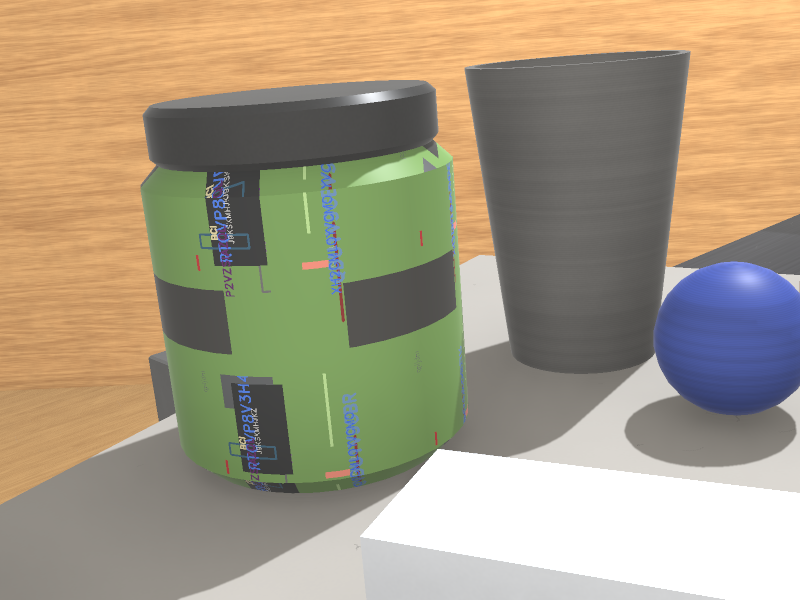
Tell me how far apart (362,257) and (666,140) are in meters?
0.116

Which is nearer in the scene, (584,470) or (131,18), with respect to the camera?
(584,470)

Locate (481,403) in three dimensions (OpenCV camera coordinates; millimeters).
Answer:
(25, 32, 284)

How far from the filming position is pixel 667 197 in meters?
0.291

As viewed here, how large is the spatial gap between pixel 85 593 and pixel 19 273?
8.632 ft

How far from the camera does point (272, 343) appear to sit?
0.220 m

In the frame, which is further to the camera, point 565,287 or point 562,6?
point 562,6

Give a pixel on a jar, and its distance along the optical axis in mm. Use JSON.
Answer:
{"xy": [307, 281], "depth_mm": 215}

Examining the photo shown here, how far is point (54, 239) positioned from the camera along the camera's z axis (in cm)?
258.9

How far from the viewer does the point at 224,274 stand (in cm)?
21.8

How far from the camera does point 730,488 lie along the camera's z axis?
0.163 meters

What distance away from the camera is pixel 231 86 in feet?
7.974

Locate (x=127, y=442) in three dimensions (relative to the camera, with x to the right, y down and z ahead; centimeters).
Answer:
(-8.1, 4.3, 27.7)

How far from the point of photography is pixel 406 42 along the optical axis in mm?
2364

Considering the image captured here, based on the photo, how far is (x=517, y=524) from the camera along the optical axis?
0.157 m

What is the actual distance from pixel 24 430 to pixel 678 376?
2441 mm

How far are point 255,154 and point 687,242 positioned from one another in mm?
2382

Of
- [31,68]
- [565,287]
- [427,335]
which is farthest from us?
[31,68]
